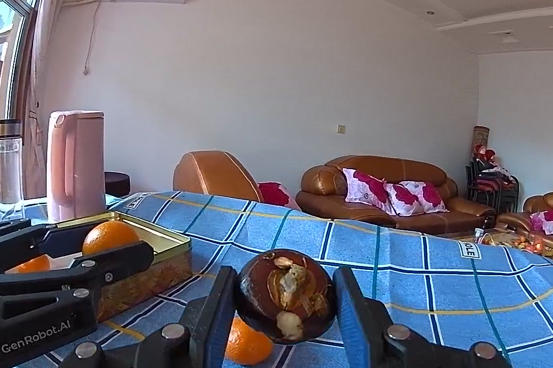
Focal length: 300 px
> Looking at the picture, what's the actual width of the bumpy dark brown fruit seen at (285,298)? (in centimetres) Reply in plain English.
The estimated width of the bumpy dark brown fruit seen at (285,298) is 3.7 cm.
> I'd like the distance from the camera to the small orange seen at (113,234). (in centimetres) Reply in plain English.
The small orange seen at (113,234) lies at roughly 15.7 cm from the camera.
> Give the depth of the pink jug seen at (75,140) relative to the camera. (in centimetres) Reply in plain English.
The depth of the pink jug seen at (75,140) is 44.5 cm.
